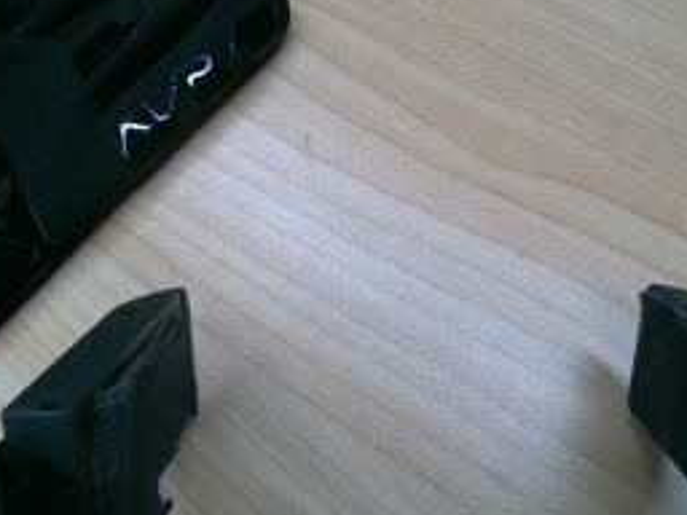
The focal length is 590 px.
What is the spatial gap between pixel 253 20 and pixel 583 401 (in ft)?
0.369

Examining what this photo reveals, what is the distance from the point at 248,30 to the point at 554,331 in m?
0.098

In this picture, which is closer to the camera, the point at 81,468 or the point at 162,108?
the point at 81,468

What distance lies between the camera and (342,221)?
4.83 inches

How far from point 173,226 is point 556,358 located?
0.081 m

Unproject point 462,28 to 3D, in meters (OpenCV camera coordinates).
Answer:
(0.031, -0.060, 0.154)

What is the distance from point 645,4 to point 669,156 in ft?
0.179

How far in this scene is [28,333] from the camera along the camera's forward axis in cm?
11.2

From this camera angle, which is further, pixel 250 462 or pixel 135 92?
pixel 135 92

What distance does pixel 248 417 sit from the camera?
0.333 feet

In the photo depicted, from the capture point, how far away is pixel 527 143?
0.133 m

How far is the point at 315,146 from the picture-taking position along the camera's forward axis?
134mm

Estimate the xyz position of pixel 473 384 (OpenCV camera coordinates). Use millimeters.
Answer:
(23, 23, 103)

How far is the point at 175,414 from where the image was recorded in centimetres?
8.5

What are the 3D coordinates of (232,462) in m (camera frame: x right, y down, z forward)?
(-0.019, 0.035, 0.098)

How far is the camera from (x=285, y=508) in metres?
0.094

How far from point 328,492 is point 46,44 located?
0.113 m

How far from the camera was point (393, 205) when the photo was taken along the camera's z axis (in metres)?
0.124

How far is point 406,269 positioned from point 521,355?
1.09 inches

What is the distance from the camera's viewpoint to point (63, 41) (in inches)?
5.24

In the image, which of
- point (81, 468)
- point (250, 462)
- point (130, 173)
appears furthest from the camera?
point (130, 173)

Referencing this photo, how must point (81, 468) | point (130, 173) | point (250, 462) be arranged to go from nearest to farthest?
point (81, 468) < point (250, 462) < point (130, 173)

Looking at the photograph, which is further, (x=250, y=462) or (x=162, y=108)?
(x=162, y=108)
